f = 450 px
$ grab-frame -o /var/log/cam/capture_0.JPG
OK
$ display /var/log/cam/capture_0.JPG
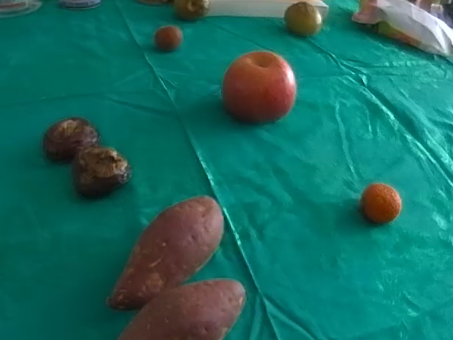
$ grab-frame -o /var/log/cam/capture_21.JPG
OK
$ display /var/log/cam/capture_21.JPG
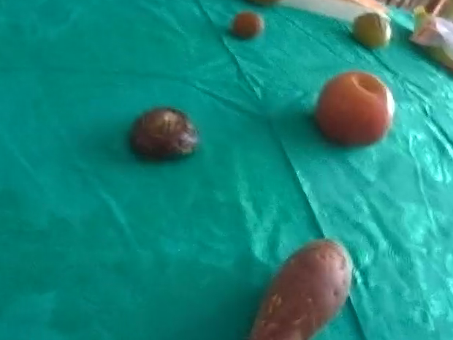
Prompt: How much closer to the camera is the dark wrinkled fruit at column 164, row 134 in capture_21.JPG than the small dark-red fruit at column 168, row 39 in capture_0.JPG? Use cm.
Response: 19

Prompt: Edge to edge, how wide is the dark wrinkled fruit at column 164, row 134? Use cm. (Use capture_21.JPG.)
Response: 4

